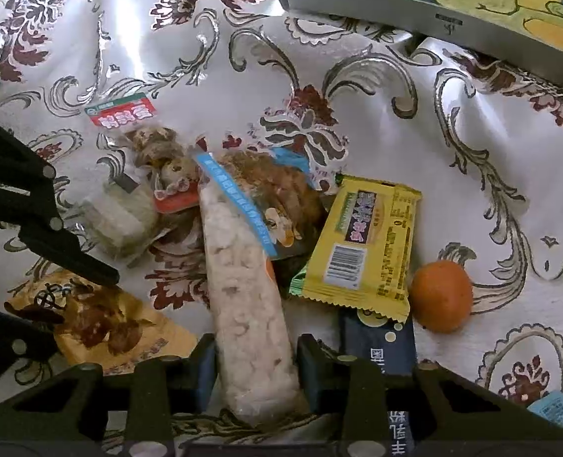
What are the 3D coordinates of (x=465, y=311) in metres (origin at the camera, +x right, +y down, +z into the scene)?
(0.095, 0.041, 0.172)

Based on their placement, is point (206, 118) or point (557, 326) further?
point (206, 118)

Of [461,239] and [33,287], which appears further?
[461,239]

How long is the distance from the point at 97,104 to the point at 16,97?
98 millimetres

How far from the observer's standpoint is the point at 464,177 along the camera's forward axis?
23.4cm

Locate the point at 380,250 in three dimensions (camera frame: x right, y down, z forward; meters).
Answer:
(0.051, 0.011, 0.187)

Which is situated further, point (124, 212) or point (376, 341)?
point (124, 212)

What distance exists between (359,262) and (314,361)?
8.5cm

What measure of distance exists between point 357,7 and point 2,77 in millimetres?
364

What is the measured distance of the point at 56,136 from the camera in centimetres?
28.9

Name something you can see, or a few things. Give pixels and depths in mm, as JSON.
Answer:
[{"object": "grey tray", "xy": [453, 28], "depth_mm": 255}, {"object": "orange round fruit", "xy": [441, 294], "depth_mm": 173}, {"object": "yellow wrapper", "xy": [368, 244], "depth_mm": 192}, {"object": "dark blue packet", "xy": [383, 349], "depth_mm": 158}]

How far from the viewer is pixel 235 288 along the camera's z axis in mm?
155

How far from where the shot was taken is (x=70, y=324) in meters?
0.152

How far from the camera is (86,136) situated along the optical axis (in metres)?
0.294

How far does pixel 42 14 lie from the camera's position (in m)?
0.325

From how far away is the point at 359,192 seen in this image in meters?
0.232

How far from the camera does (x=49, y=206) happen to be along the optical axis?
157mm

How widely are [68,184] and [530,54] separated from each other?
373 mm
